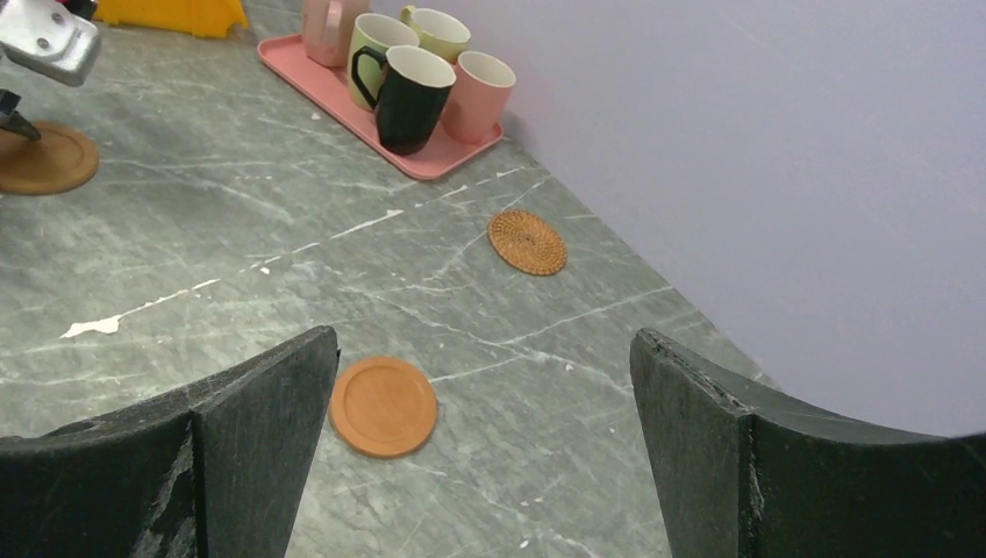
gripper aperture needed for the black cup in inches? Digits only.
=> 4.6
